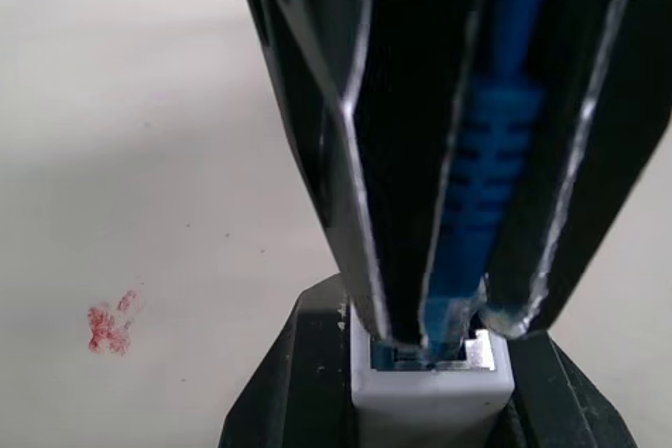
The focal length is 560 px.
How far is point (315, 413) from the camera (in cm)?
6.3
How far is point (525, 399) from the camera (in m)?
0.07
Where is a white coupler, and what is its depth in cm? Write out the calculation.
Pixel: (431, 409)
Edges: (353, 403), (504, 403)
Apparent size = 504 - 353 = 151 px
Real size ≈ 1.8 cm
Depth = focal length × real size / apparent size = 560 × 1.8 / 151 = 6.7 cm
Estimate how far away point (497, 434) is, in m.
0.07
